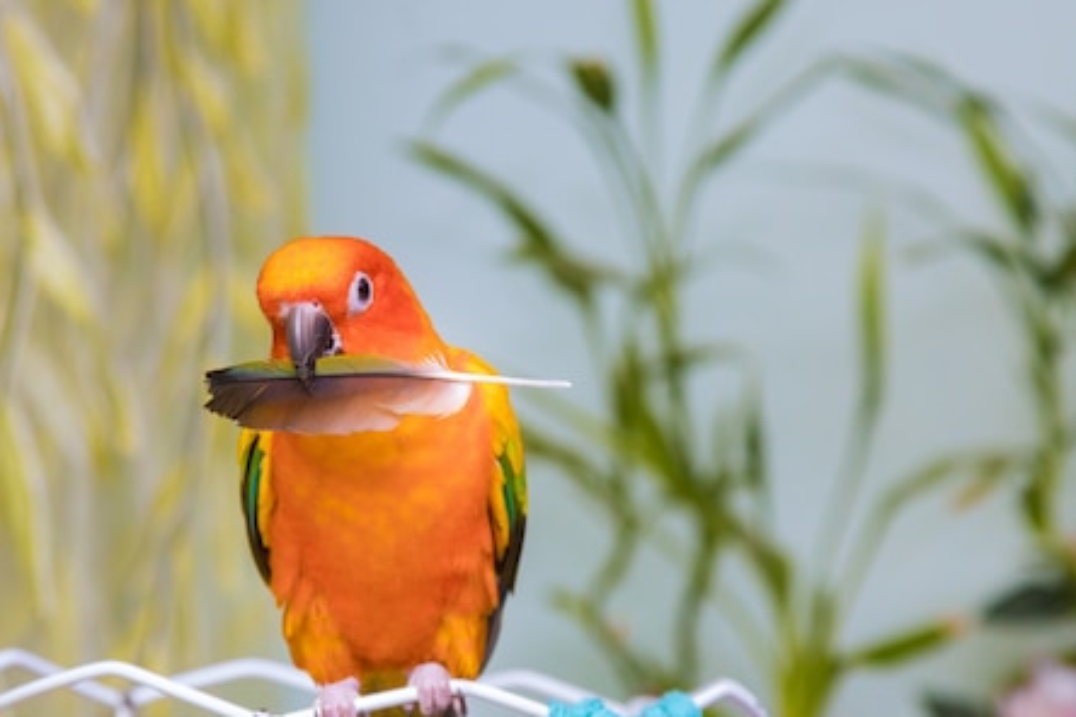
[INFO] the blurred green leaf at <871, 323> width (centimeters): 1.2
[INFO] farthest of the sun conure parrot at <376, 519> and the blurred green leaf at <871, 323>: blurred green leaf
